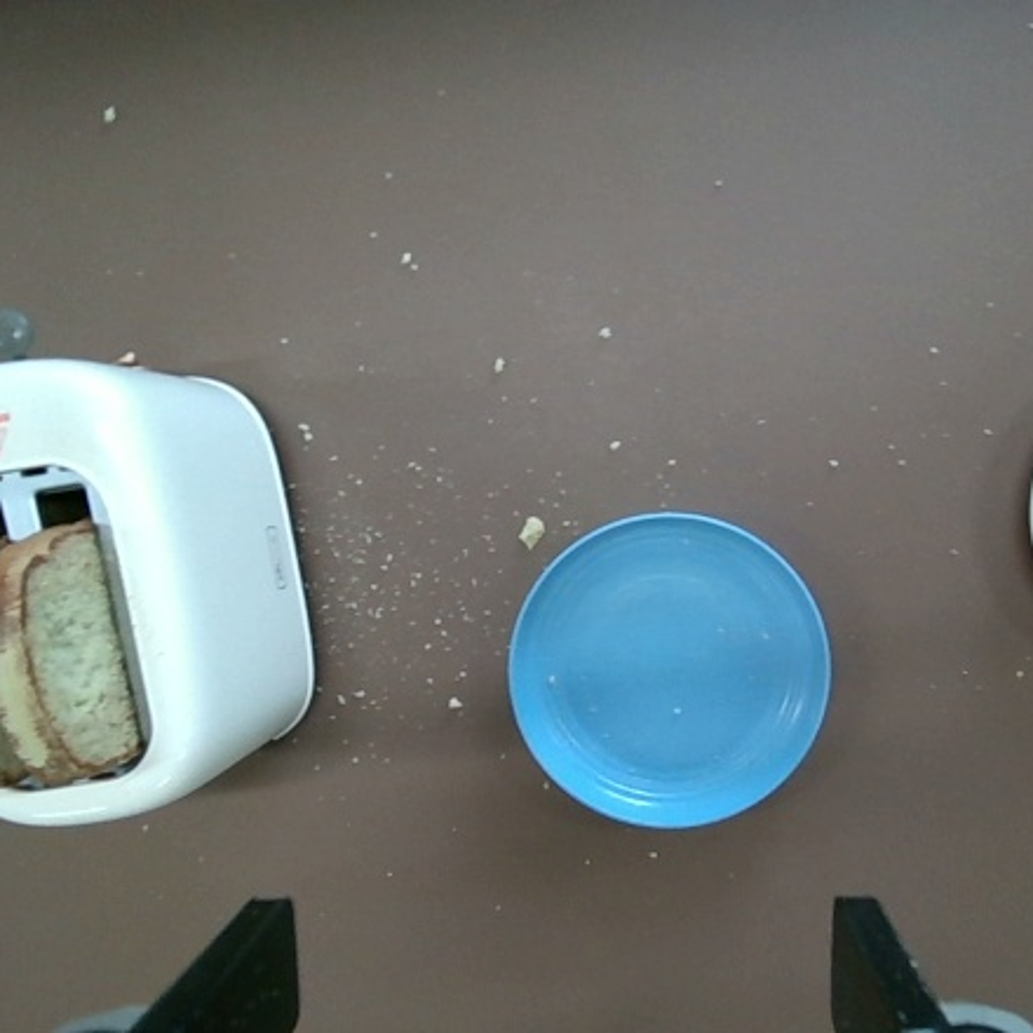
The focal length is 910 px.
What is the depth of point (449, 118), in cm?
55.2
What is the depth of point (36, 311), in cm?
56.7
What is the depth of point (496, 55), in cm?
54.8
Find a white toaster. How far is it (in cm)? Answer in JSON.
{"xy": [19, 447], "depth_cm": 41.5}
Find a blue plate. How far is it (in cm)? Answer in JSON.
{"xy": [672, 656], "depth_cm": 58.0}
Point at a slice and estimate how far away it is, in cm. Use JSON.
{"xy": [41, 599], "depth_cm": 38.1}
